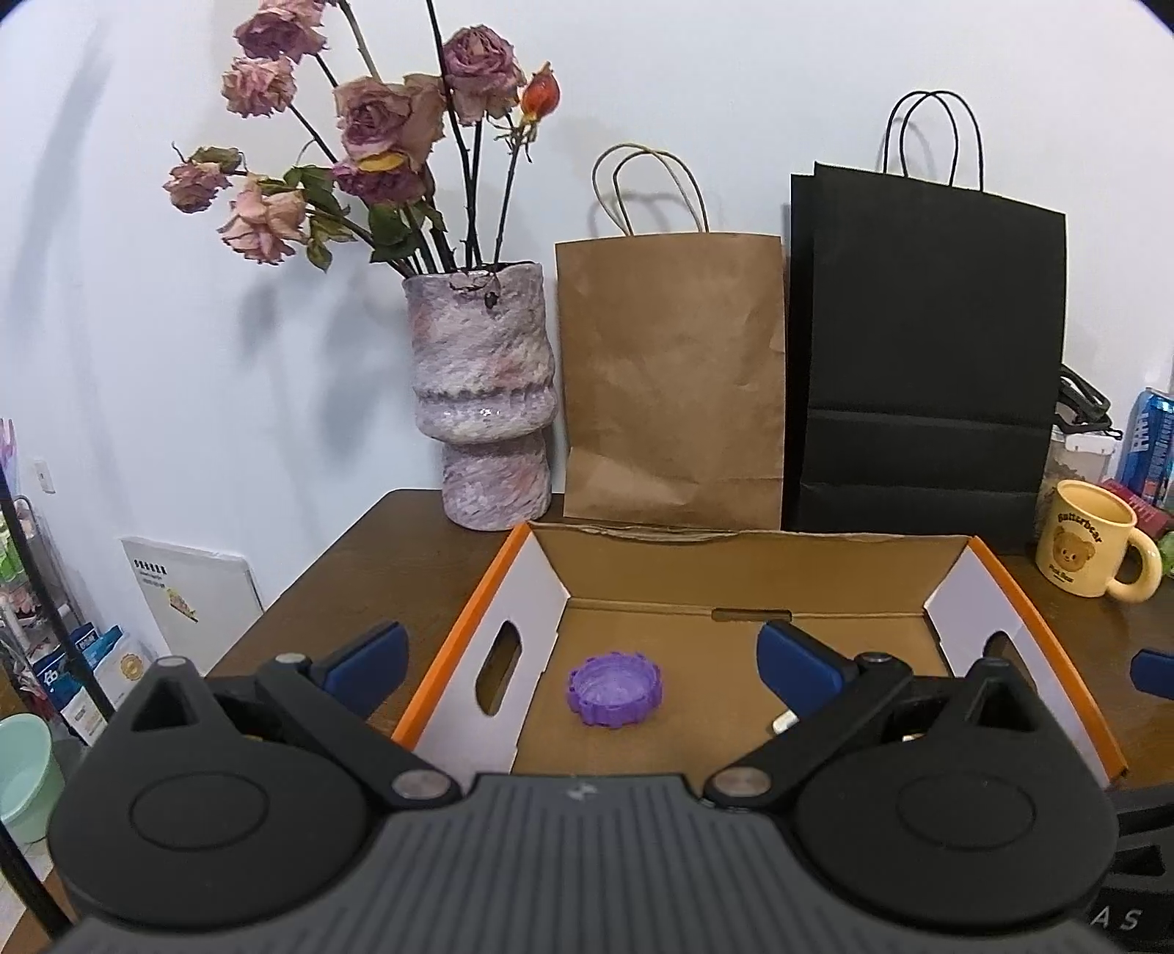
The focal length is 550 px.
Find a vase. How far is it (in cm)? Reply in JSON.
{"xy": [483, 356], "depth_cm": 43.9}
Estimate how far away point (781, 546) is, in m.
0.355
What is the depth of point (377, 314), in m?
0.569
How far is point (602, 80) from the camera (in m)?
0.425
